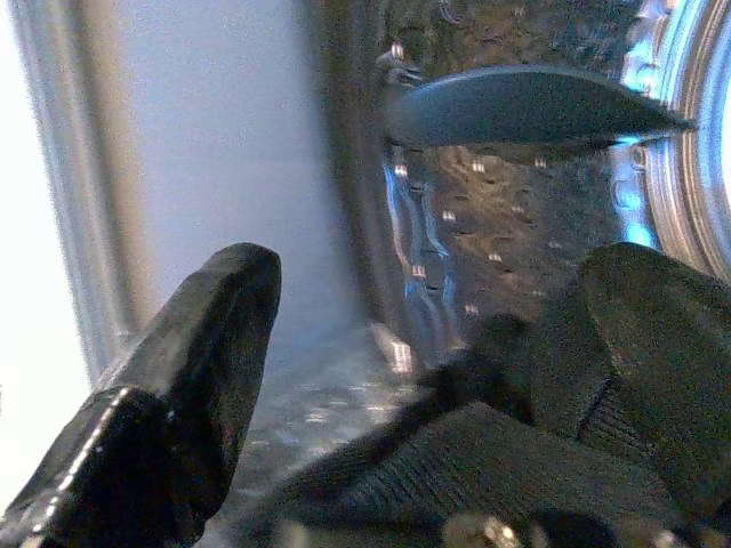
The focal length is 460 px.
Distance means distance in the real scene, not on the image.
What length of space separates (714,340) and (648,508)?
0.035 m

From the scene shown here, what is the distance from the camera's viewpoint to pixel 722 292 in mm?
75

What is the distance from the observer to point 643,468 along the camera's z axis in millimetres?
84

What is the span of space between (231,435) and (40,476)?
24 millimetres

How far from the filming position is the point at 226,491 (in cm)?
6.9

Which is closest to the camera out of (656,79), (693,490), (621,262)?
(693,490)

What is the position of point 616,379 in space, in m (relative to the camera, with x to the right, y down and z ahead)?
(0.045, 0.020, 0.083)

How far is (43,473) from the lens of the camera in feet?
0.175

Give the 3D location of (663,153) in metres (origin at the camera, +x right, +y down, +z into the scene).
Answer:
(0.307, -0.119, 0.476)

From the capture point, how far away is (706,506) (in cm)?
6.2

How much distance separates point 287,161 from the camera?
7.51 inches

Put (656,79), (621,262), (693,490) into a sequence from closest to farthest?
(693,490), (621,262), (656,79)

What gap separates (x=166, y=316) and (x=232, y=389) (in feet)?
0.048

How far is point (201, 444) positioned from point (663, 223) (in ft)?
1.801

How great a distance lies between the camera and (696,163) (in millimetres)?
471

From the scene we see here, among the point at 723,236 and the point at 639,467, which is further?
the point at 723,236

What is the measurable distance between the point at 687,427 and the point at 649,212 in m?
0.498

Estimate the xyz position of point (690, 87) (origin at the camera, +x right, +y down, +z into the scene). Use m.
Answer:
(0.321, -0.180, 0.456)

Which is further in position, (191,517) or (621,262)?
(621,262)

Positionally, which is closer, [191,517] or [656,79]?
[191,517]

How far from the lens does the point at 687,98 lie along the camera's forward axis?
46.0 cm

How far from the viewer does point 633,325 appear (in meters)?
0.079

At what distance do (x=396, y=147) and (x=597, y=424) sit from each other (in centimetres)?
21.0
